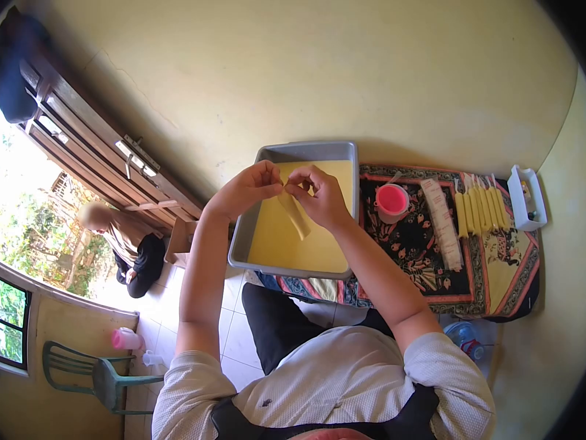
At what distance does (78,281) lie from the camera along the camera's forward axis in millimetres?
3138

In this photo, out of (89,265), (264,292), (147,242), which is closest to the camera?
(264,292)

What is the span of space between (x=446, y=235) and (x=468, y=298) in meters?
0.191

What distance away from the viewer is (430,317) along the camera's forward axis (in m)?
0.356

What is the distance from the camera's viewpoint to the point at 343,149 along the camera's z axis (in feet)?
2.027

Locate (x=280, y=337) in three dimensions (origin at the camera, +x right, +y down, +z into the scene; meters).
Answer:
(-0.034, 0.362, 0.629)

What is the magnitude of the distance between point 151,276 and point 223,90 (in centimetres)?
155.6

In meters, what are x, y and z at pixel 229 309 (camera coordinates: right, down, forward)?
(-0.396, 0.568, 1.308)

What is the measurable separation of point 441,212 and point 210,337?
2.253ft

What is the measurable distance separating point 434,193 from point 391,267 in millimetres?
355

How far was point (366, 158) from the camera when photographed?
707 mm

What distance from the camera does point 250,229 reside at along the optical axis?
2.024 feet

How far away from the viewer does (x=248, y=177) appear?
1.320 feet

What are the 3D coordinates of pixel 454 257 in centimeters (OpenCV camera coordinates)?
(44.3, 9.8, 49.4)

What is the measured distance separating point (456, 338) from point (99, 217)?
236.8 cm

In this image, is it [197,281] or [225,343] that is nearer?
[197,281]

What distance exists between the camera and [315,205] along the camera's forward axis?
39.8 centimetres

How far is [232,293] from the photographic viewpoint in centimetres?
133.0

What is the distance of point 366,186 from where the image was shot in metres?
0.665

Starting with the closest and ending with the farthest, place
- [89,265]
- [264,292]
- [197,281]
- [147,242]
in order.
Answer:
[197,281] < [264,292] < [147,242] < [89,265]

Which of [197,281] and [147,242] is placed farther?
[147,242]

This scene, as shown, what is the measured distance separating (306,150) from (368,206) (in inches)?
9.81
